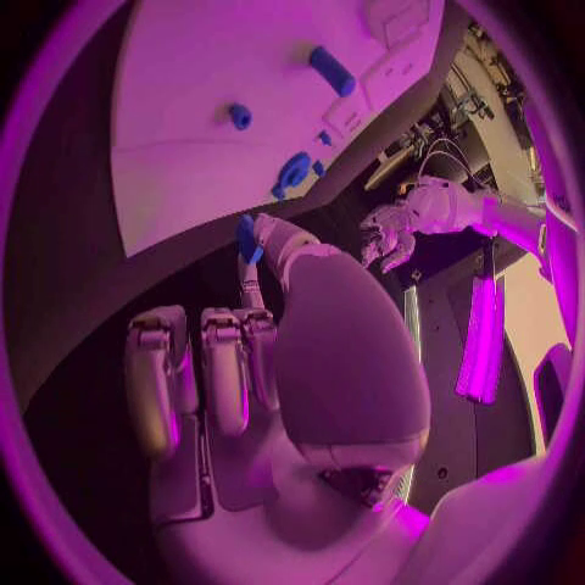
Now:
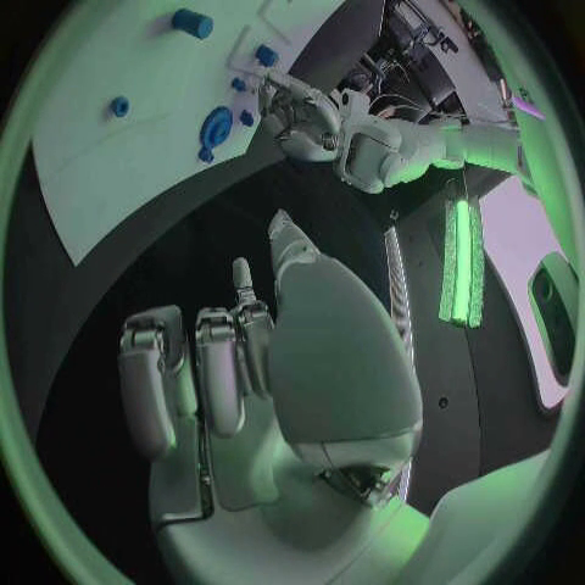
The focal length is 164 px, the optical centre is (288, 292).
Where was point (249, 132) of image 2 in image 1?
[314, 180]
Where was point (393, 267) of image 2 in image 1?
[409, 328]
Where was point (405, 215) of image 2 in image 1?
[426, 277]
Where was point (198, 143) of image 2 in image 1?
[274, 179]
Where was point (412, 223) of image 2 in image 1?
[433, 287]
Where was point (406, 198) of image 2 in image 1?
[431, 259]
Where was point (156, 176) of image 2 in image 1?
[233, 198]
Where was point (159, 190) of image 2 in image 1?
[229, 212]
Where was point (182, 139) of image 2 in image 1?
[266, 171]
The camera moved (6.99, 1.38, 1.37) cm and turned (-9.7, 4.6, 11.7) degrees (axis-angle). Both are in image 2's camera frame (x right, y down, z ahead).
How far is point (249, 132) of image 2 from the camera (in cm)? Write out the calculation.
In image 1: (314, 180)
Lens distortion: too large to triangulate
Estimated depth ≈ 29.3 cm
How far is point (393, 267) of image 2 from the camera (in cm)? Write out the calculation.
In image 1: (409, 328)
Lens distortion: too large to triangulate
Estimated depth ≈ 193.5 cm
